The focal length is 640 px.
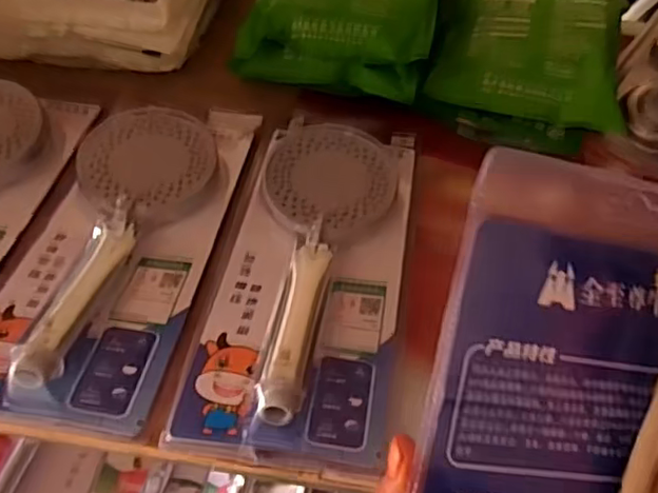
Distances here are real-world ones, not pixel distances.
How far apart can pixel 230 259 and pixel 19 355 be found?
0.492 feet

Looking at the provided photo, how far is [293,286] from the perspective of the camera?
452 mm

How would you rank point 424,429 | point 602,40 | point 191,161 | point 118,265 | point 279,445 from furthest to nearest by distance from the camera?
point 602,40 → point 191,161 → point 118,265 → point 279,445 → point 424,429

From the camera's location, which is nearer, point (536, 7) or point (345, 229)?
point (345, 229)

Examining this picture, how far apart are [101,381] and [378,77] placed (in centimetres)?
34.6

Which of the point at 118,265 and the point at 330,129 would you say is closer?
the point at 118,265

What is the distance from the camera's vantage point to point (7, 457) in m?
0.849

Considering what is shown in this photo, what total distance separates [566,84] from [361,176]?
0.731 ft

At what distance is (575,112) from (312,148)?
9.67 inches

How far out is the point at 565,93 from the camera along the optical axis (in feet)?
1.852

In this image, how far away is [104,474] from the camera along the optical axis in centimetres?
89.5

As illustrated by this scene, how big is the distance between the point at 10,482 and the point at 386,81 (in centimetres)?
66.9

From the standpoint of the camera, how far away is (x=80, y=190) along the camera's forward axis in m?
0.516

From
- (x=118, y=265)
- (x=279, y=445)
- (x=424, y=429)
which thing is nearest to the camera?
(x=424, y=429)

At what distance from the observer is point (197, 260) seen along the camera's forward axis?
0.496 metres

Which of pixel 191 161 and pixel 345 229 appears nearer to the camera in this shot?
pixel 345 229

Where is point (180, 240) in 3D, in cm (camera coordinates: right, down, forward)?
(-11.2, -0.5, 50.4)

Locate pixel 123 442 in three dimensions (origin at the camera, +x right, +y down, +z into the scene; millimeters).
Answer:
(-121, 117, 407)

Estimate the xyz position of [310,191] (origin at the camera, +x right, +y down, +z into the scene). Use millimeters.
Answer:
(-14, -43, 498)

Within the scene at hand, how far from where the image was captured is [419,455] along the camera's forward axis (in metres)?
0.250

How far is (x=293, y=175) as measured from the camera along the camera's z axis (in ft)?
1.658

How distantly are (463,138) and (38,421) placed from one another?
412 mm

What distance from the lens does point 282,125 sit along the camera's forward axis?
0.597m
